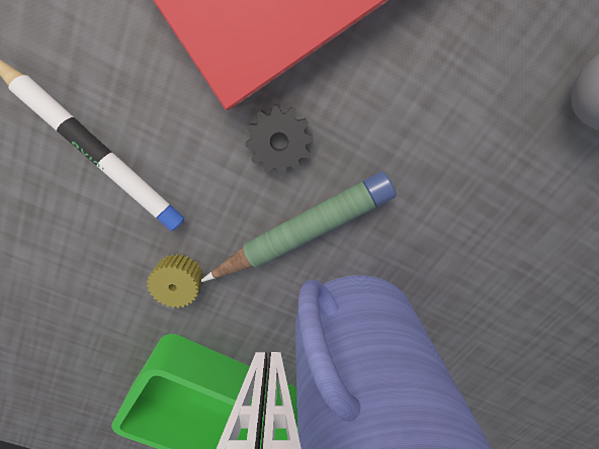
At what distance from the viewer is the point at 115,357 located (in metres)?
0.238

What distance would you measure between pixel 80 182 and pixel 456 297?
25.9 centimetres

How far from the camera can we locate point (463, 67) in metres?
0.163

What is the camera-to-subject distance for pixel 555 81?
0.167 metres

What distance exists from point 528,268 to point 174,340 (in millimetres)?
255

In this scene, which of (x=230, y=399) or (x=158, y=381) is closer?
(x=230, y=399)

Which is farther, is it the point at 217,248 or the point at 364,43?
the point at 217,248

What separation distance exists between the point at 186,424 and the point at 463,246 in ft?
0.849

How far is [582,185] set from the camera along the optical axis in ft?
0.629

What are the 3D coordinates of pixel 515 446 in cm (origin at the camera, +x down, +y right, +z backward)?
(20.9, 20.3, -29.7)

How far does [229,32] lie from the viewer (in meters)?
0.135

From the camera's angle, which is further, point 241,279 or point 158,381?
point 158,381

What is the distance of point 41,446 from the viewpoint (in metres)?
0.281

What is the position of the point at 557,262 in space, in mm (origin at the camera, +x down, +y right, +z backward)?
(26, 174, -214)

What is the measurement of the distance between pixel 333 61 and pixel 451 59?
6.1 centimetres

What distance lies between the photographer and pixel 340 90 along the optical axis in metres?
0.165

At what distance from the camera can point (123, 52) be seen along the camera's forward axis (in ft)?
0.504
